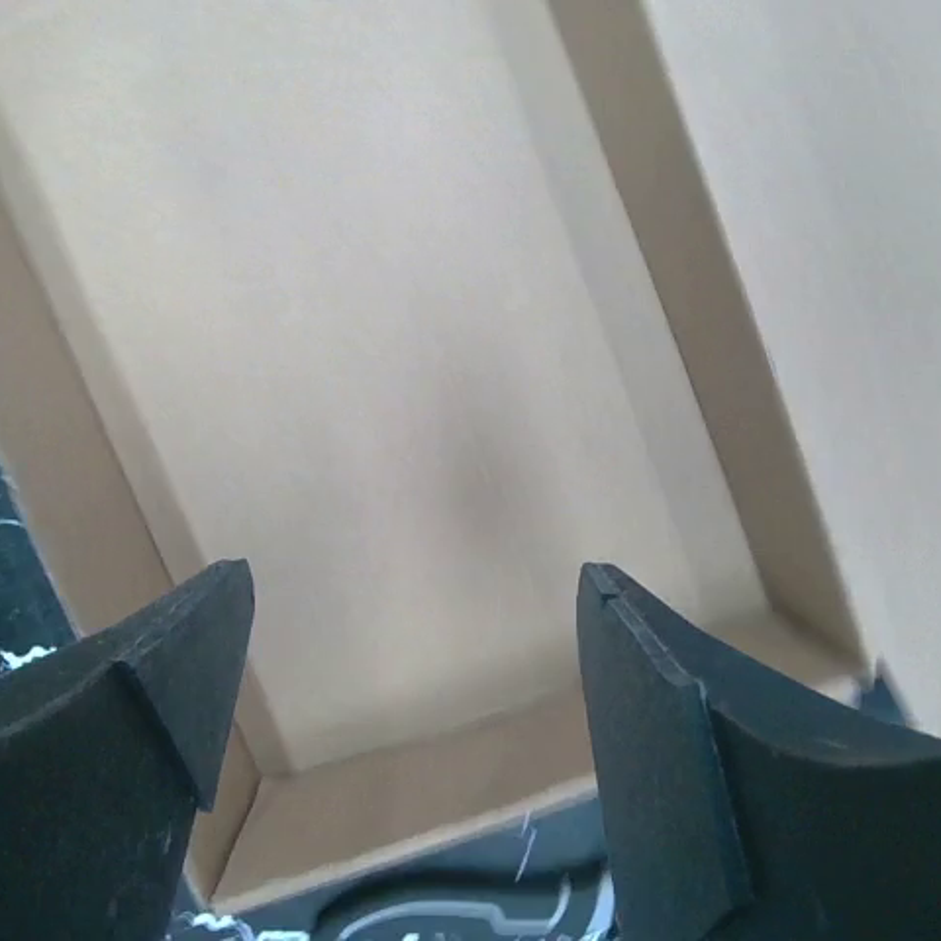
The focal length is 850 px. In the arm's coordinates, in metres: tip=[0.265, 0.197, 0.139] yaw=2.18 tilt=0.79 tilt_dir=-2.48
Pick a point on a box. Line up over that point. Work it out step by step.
Box: pixel (257, 220)
Going straight down, the gripper lands at: (443, 502)
Error right in the image ≈ -0.058 m
Error up in the image ≈ 0.089 m
Image right, in the arm's axes = (cos(yaw), sin(yaw)) = (cos(2.18), sin(2.18)) = (-0.572, 0.820)
Image up, in the arm's axes = (-sin(yaw), cos(yaw)) = (-0.820, -0.572)
Move = error right × image right + error up × image up = -0.058 × (-0.572, 0.820) + 0.089 × (-0.820, -0.572) = (-0.040, -0.098) m
New position = tip + move = (0.265, 0.197) + (-0.040, -0.098) = (0.225, 0.099) m
Distance to move = √((-0.040)² + (-0.098)²) = 0.106 m
Lined up before moving (within 0.02 m)? 0.106 ≥ 0.02, so no
